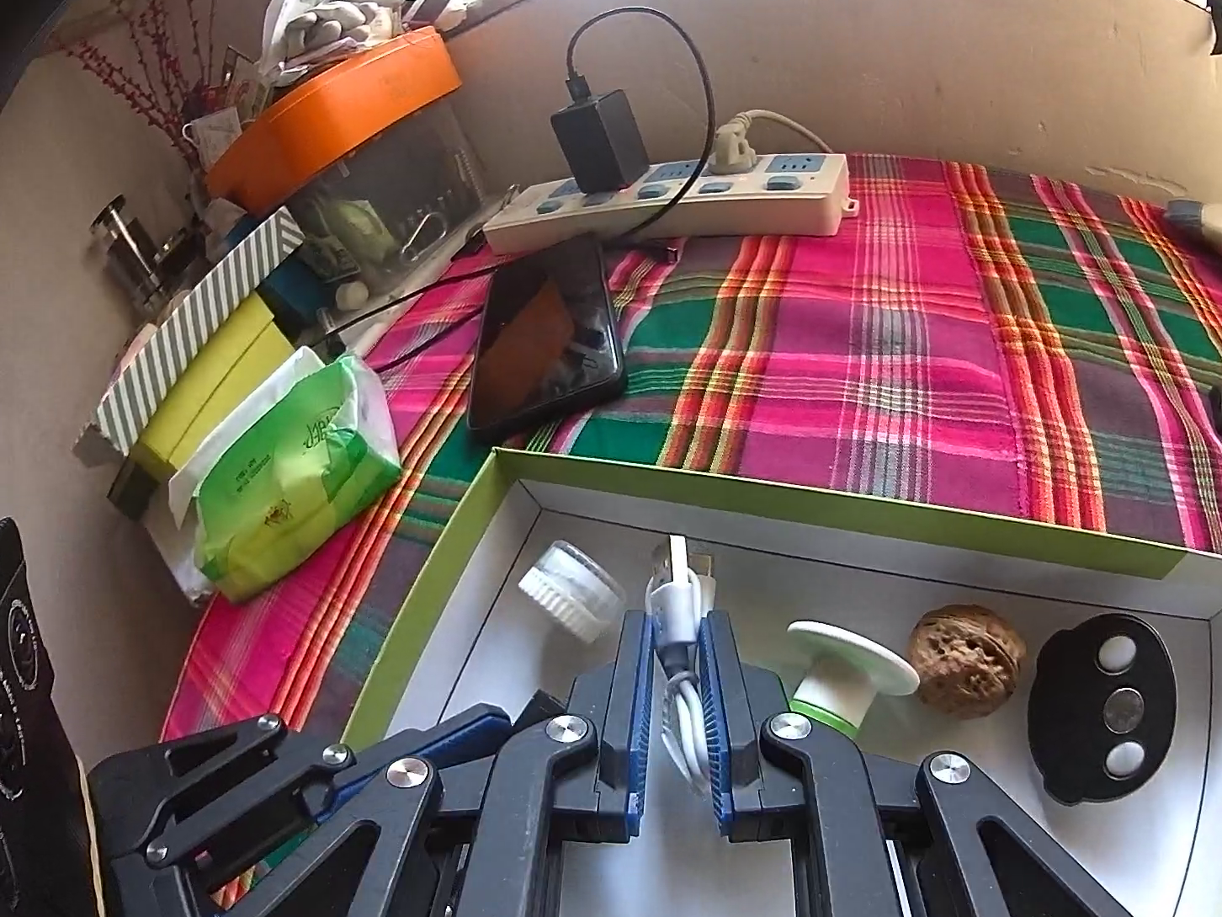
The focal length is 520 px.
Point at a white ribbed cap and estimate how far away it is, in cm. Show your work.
Pixel: (573, 585)
Edge pixels: (554, 621), (601, 567)
Apparent span = sqrt((601 - 554)^2 + (621 - 567)^2) = 72 px
Actual span: about 1.9 cm
Depth = focal length * actual span / apparent span = 520 * 1.9 / 72 = 13.7 cm
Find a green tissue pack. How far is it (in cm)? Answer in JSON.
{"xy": [295, 471], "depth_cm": 19.0}
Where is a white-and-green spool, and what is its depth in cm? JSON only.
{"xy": [847, 669], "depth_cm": 10.3}
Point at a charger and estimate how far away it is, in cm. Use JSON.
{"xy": [674, 198], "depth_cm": 25.9}
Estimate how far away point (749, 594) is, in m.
0.145
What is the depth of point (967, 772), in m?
0.062
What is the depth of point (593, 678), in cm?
9.7
